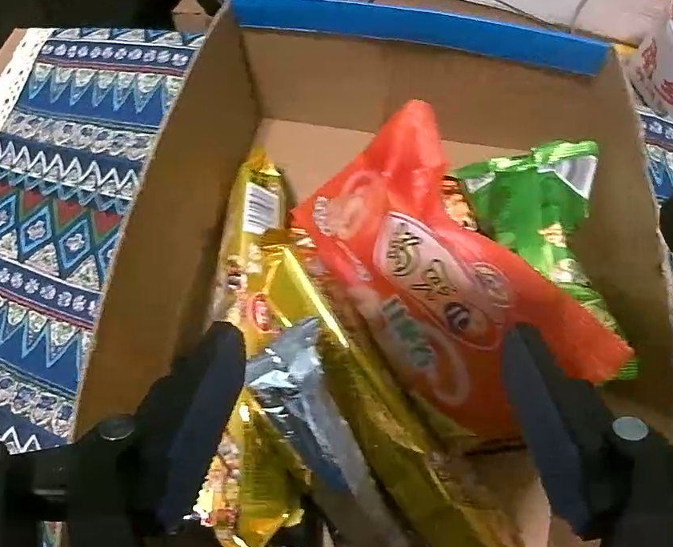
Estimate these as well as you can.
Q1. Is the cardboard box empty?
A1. No, there are several packets inside it.

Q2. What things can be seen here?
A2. Cardboard box, colourful snack packets, patterned cloth, dark gripper fingers

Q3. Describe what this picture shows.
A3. An open cardboard box holding several shiny snack packets sits on a blue patterned cloth, with two dark gripper fingers reaching in from the bottom.

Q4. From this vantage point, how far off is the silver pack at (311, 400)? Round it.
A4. 20 centimetres

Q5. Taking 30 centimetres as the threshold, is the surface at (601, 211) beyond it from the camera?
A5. no

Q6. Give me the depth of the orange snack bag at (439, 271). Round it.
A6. 18 centimetres

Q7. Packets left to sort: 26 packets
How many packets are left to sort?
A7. 26 packets

